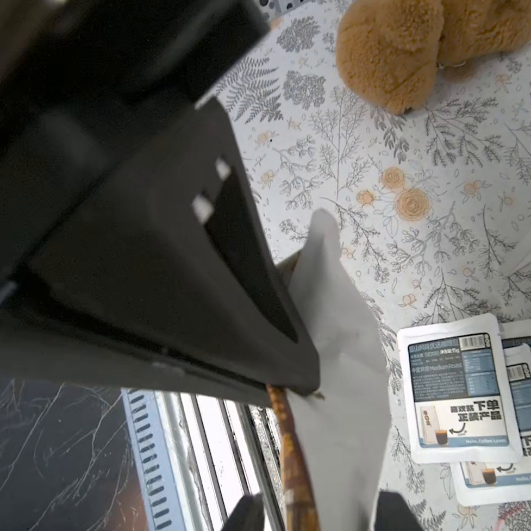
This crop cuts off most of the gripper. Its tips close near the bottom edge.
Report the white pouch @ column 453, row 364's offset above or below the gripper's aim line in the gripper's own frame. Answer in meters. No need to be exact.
The gripper's vertical error to the white pouch @ column 453, row 364, expressed in its own frame, is 0.12m down.
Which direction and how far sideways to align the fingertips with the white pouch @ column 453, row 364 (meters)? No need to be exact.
For the fingers to line up with the white pouch @ column 453, row 364, the hand should shift 0.13m right.
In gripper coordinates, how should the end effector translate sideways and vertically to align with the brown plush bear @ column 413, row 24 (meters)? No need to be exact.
In the tool frame, pointing the fingers straight at the brown plush bear @ column 413, row 24 calls for a shift of 0.09m right and 0.16m up.
